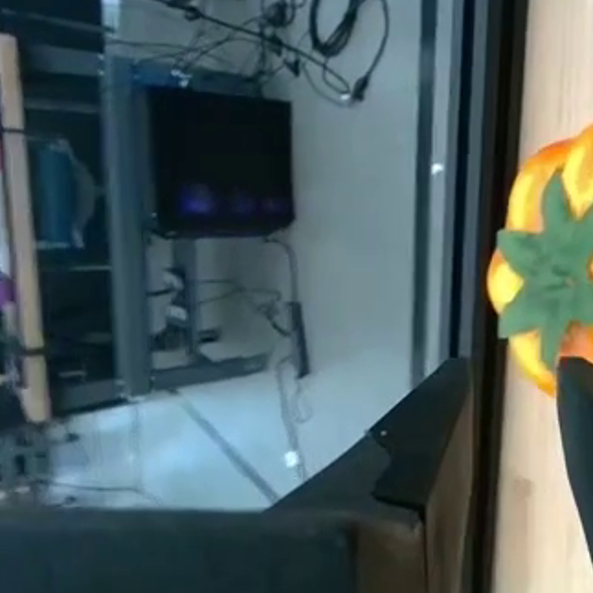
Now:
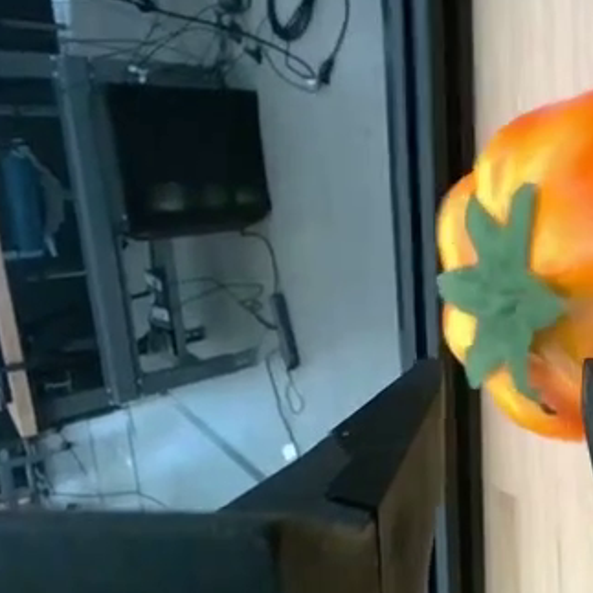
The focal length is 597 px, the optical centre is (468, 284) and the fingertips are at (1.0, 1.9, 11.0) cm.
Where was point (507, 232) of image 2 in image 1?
[579, 224]
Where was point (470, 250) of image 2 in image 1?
[538, 219]
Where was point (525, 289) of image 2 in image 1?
[577, 277]
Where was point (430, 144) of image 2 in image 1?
[479, 153]
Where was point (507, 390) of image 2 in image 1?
[534, 355]
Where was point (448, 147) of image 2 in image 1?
[494, 158]
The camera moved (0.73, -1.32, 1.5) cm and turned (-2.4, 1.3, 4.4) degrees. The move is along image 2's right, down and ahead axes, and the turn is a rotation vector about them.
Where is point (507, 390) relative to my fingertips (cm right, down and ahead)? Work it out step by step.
In image 1: (534, 355)
Lens distortion: small
With the camera's turn undone = (534, 355) rotated by (2.4, -1.3, -4.4) degrees = (524, 325)
Disparity in y = 325 - 390 = -65 px
Pixels from centre = 325 - 284 = 41 px
Depth = (focal length * move down - pixels from centre * move ahead) / disparity = (597 * (-1.32) - 41 * 1.5) / (-65) = (-788.04 - 61.5) / (-65) = -849.54 / (-65) = 13.1 cm
Right of the camera = (x - centre x) * depth / focal length = (507 - 468) * 13.1 / 597 = 0.9 cm
Down from the camera = (y - centre y) * depth / focal length = (390 - 284) * 13.1 / 597 = 2.3 cm
From the fingertips = (right, down, depth) - fingertips = (0.9, 2.3, 13.1) - (1.0, 1.9, 11.0) = (-0.1, 0.4, 2.1) cm
Between the fingers? no
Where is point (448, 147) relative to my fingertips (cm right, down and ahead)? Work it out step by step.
In image 1: (494, 158)
Lens distortion: small
With the camera's turn undone = (494, 158) rotated by (2.4, -1.3, -4.4) degrees = (470, 131)
Disparity in x = 470 - 448 = 22 px
Pixels from centre = 470 - 468 = 2 px
Depth = (focal length * move right - pixels from centre * move ahead) / disparity = (597 * 0.73 - 2 * 1.5) / 22 = (435.81 - 3) / 22 = 432.81 / 22 = 19.7 cm
Right of the camera = (x - centre x) * depth / focal length = (448 - 468) * 19.7 / 597 = -0.7 cm
Down from the camera = (y - centre y) * depth / focal length = (147 - 284) * 19.7 / 597 = -4.5 cm
From the fingertips = (right, down, depth) - fingertips = (-0.7, -4.5, 19.7) - (1.0, 1.9, 11.0) = (-1.7, -6.4, 8.7) cm
Between the fingers? no
